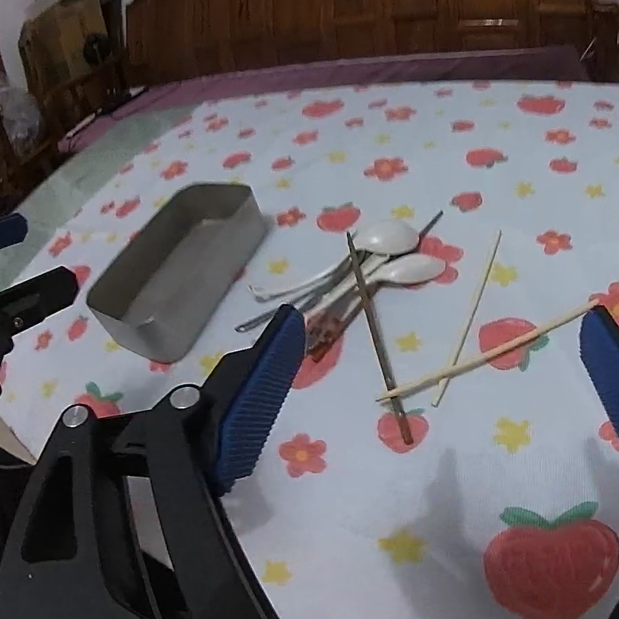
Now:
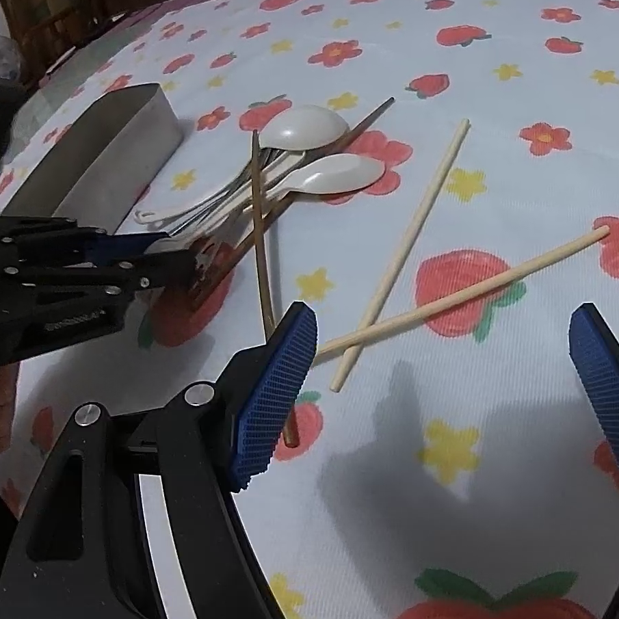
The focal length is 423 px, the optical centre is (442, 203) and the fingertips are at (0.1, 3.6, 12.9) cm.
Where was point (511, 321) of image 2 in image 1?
[542, 358]
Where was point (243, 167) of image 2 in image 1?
[339, 262]
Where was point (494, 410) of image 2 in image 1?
[536, 409]
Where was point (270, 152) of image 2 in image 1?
[363, 254]
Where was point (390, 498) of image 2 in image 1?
[479, 467]
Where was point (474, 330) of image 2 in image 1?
[519, 364]
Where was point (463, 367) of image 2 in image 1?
[515, 386]
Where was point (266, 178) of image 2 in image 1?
[363, 272]
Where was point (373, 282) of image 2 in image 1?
[450, 339]
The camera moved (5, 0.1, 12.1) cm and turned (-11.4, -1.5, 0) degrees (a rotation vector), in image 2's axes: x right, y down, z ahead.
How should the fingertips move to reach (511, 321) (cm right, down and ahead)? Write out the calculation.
Same point in image 1: (542, 358)
Lens distortion: too large to triangulate
Depth ~ 18.7 cm
Right of the camera ~ 3.2 cm
Down from the camera ~ 5.4 cm
From the fingertips = (right, down, depth) - fingertips = (3.2, 5.4, 18.7) - (0.1, 3.6, 12.9) = (3.1, 1.8, 5.8) cm
Would closing now pinch that exact spot? no
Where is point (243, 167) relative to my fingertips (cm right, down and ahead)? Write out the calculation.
Same point in image 1: (339, 262)
Lens distortion: too large to triangulate
Depth ~ 27.4 cm
Right of the camera ~ -14.1 cm
Down from the camera ~ -2.6 cm
From the fingertips = (right, down, depth) - fingertips = (-14.1, -2.6, 27.4) - (0.1, 3.6, 12.9) = (-14.2, -6.2, 14.5) cm
Would closing now pinch that exact spot? no
